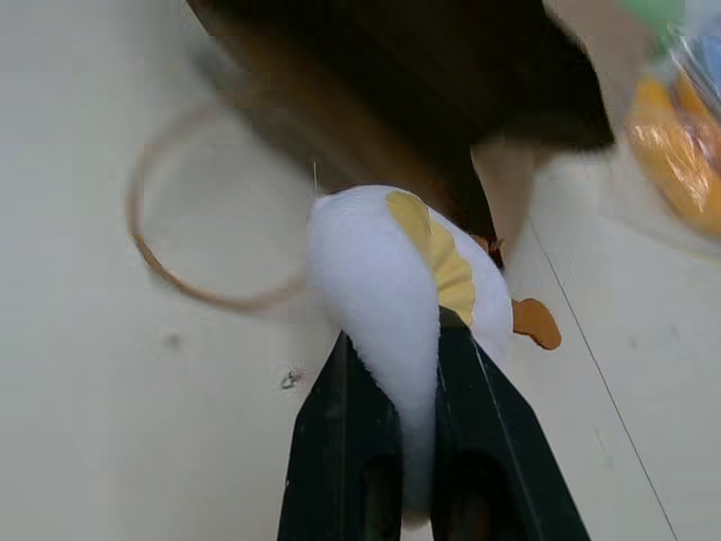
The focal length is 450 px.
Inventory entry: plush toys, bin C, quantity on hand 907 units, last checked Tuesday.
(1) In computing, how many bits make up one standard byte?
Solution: Eight bits
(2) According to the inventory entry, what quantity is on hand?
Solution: 907 units
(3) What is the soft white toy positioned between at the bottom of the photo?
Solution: The soft white toy is between the two dark jaws of the gripper.
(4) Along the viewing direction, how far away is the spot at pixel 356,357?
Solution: Estimated at 3 inches.
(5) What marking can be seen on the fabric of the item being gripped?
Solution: It has a yellow patch with a scalloped, ridged look on its white fabric.
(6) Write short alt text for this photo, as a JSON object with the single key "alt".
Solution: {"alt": "A dark gripper holds a white plush toy with a yellow patch above a pale surface, near a blurred brown bag with a looped handle."}
